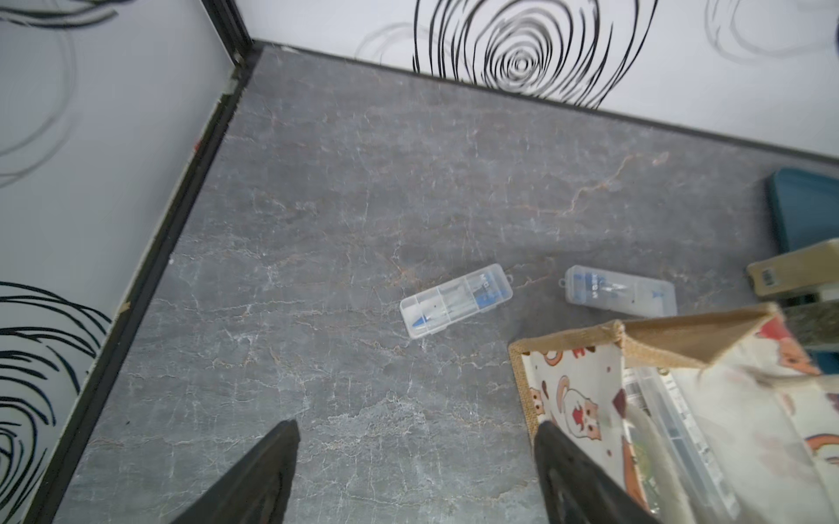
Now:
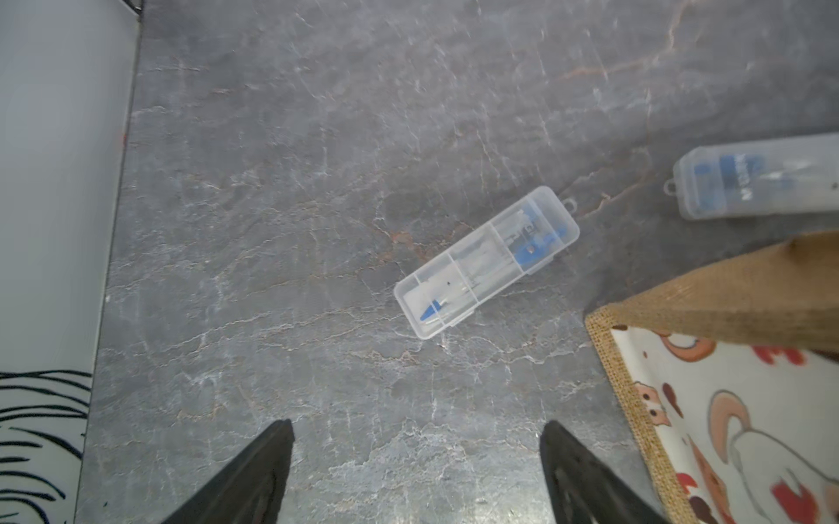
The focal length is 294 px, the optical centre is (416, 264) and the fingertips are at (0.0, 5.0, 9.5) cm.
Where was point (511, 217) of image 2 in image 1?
[477, 277]
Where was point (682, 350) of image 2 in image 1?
[551, 360]
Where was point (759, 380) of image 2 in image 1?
[571, 364]
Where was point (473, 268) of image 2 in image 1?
[450, 301]
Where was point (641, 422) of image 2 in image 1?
[530, 412]
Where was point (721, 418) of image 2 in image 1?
[561, 389]
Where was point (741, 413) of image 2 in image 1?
[567, 383]
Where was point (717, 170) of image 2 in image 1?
[584, 279]
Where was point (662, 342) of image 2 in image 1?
[543, 358]
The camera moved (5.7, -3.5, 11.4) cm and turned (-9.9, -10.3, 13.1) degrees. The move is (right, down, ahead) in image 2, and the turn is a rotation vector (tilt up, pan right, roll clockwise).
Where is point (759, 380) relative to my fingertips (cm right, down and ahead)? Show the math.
Match in image 1: (571, 364)
Lens distortion: small
Without the rotation = (571, 364) rotated by (9.9, 10.3, -13.1) degrees = (654, 272)
Disparity in y = 272 − 380 = -108 px
Pixels from centre = 272 − 264 = 8 px
Depth = (focal length × move down − pixels from centre × move ahead) / disparity = (294 × (-3.5) − 8 × 11.4) / (-108) = (-1029 − 91.2) / (-108) = -1120.2 / (-108) = 10.4 cm
Right of the camera ≈ 12.2 cm
Down from the camera ≈ 3.8 cm
Offset = (right, down, depth) − fingertips = (12.2, 3.8, 10.4) − (0.0, 5.0, 9.5) = (12.2, -1.2, 0.9) cm
Between the fingers? no
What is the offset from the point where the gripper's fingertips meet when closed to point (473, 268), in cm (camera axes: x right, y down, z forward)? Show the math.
Match in image 1: (450, 301)
Lens distortion: small
Without the rotation = (450, 301) rotated by (9.9, 10.3, -13.1) degrees = (507, 236)
Disparity in x = 507 − 473 = 34 px
Pixels from centre = 507 − 416 = 91 px
Depth = (focal length × move right − pixels from centre × move ahead) / disparity = (294 × 5.7 − 91 × 11.4) / 34 = (1675.8 − 1037.4) / 34 = 638.4 / 34 = 18.8 cm
Right of the camera = (x − centre x) × depth / focal length = (473 − 416) × 18.8 / 294 = 3.6 cm
Down from the camera = (y − centre y) × depth / focal length = (268 − 264) × 18.8 / 294 = 0.3 cm
Offset = (right, down, depth) − fingertips = (3.6, 0.3, 18.8) − (0.0, 5.0, 9.5) = (3.6, -4.7, 9.3) cm
Between the fingers? no
